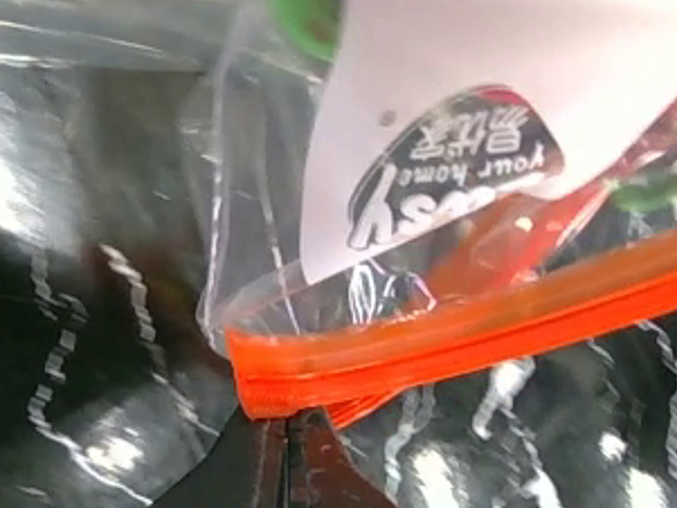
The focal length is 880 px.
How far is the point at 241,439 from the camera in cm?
12.4

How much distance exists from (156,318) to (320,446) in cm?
5.6

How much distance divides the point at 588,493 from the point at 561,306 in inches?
4.51

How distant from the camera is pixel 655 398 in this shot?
24.5 cm

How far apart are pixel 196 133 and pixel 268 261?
0.095 ft

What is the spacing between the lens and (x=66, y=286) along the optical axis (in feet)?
0.50

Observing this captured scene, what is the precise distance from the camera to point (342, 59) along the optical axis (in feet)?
0.51

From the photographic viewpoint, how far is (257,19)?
15.6 centimetres

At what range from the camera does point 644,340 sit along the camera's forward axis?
0.780 ft

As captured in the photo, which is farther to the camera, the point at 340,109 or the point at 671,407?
the point at 671,407

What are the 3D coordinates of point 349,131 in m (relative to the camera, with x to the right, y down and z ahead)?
(0.002, -0.021, 0.151)

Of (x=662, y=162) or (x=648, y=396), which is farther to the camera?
(x=648, y=396)

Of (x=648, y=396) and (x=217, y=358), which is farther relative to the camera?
(x=648, y=396)

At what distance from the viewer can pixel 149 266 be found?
0.525ft

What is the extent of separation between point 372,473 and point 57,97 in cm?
8.4

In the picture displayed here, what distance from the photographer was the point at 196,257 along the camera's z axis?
16.5 centimetres

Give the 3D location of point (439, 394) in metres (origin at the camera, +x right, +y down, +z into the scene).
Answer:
(0.023, 0.033, 0.202)
